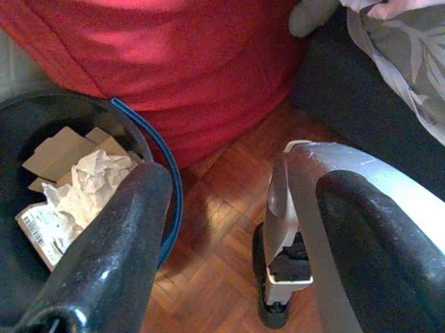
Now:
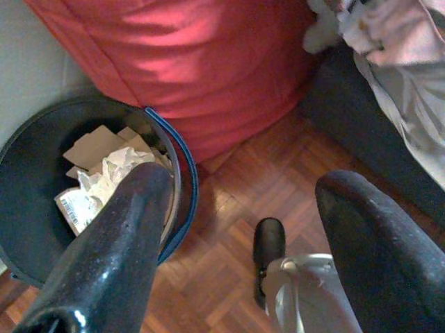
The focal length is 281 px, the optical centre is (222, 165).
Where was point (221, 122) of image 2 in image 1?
[205, 116]
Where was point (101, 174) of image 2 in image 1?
[70, 185]
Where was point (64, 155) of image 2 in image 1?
[24, 164]
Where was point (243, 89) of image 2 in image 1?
[226, 76]
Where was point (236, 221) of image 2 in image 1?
[231, 229]
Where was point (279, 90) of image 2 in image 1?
[267, 79]
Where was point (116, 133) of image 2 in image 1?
[84, 135]
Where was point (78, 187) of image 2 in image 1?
[45, 202]
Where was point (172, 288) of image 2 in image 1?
[164, 312]
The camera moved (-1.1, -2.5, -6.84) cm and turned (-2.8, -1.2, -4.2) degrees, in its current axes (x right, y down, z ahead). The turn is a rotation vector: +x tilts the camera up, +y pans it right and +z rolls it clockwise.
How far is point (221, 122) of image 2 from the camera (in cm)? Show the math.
Match in image 1: (205, 116)
Lens distortion: small
With the camera's turn undone = (205, 116) rotated by (2.8, 1.2, 4.2) degrees = (215, 101)
Disparity in y = 101 - 122 = -21 px
Pixels from centre = 101 - 165 = -64 px
Depth = (focal length * move down - pixels from centre * move ahead) / disparity = (281 * (-2.5) - (-64) * (-6.84)) / (-21) = (-702.5 - 437.76) / (-21) = -1140.26 / (-21) = 54.3 cm
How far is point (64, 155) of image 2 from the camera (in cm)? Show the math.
Match in image 1: (24, 164)
Lens distortion: small
With the camera's turn undone = (24, 164) rotated by (2.8, 1.2, 4.2) degrees = (33, 136)
Disparity in x = 33 - 64 = -31 px
Pixels from centre = 33 - 222 = -189 px
Depth = (focal length * move right - pixels from centre * move ahead) / disparity = (281 * (-1.1) - (-189) * (-6.84)) / (-31) = (-309.1 - 1292.76) / (-31) = -1601.86 / (-31) = 51.7 cm
